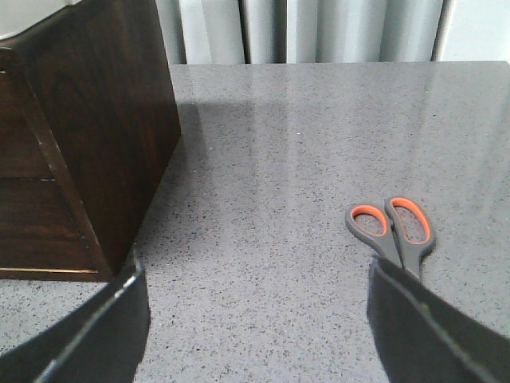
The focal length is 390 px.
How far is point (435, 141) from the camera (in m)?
0.49
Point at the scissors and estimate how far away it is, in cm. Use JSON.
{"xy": [392, 243], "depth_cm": 34.7}
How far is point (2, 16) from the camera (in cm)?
22.1
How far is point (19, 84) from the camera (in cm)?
22.7
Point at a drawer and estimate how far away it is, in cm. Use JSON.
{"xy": [40, 235], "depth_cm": 31.0}
